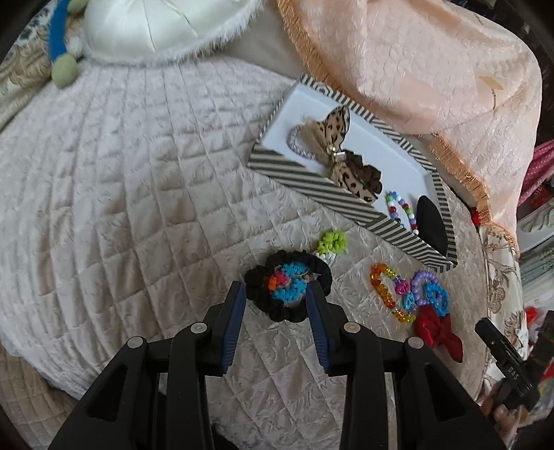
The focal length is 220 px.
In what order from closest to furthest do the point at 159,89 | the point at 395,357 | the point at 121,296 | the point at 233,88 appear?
the point at 395,357 → the point at 121,296 → the point at 159,89 → the point at 233,88

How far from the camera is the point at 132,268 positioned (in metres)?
0.134

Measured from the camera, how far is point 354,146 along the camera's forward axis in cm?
30.2

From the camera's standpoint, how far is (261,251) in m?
0.180

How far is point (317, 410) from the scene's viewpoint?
0.428 feet

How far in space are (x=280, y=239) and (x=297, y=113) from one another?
202 millimetres

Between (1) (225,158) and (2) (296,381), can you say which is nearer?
(2) (296,381)

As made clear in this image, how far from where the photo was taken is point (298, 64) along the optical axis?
0.365 m

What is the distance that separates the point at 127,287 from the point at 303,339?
14.3 cm

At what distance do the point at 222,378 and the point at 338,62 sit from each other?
47.6cm

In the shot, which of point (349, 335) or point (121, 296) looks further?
point (121, 296)

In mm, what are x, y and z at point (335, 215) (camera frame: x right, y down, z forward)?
(63, -11, 229)

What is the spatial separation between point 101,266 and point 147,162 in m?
0.106

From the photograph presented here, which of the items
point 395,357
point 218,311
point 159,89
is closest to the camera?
point 395,357

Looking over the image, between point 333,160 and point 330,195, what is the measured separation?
52 millimetres

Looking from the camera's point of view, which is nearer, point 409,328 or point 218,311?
point 218,311

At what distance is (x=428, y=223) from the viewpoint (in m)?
0.264

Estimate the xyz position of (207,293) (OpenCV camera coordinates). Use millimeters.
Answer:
(-51, 49, 147)

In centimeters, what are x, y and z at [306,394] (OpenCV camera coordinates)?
(2.4, 13.8, 13.5)

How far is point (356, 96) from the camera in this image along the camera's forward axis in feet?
1.140

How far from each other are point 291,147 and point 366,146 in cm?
15.7

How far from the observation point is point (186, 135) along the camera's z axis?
20.7 centimetres

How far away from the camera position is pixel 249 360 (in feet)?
0.442
